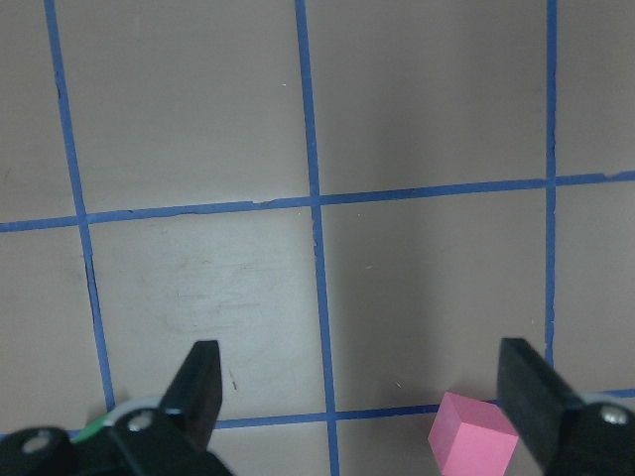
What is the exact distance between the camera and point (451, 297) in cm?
48.8

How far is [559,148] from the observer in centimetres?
46.4

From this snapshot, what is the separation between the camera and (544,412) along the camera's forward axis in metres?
0.113

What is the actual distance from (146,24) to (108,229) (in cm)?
20.5

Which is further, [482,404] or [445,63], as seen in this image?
[482,404]

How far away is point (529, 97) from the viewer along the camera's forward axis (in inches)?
17.94

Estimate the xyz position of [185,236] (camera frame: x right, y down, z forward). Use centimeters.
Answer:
(-14.4, 0.0, 47.6)

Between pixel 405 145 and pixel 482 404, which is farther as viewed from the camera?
pixel 482 404

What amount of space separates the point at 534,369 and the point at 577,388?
46.3cm

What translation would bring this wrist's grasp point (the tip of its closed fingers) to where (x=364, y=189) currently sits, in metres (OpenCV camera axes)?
(0.028, -0.086, 0.310)

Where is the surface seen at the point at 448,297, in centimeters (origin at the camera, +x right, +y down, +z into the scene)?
(13.0, 6.4, 48.8)

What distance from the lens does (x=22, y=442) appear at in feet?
0.297

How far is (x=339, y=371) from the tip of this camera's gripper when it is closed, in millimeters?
358

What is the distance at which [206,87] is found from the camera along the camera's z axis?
0.452m

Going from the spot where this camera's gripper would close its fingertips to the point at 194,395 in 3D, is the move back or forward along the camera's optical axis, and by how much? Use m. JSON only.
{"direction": "back", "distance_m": 0.043}

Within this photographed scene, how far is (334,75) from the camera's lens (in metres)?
0.451

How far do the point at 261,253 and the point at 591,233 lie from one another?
0.342 meters

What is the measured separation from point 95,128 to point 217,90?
0.417 ft

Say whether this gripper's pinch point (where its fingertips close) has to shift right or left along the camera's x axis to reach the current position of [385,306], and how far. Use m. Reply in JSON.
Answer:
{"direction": "right", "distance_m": 0.052}

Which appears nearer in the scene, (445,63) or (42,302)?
(445,63)

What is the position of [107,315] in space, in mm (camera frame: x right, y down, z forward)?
(-230, 84, 489)

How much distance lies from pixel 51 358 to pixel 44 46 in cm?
32.0

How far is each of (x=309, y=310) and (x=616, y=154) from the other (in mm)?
350

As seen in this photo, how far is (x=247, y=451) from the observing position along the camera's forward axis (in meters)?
0.515

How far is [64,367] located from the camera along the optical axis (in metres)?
0.498
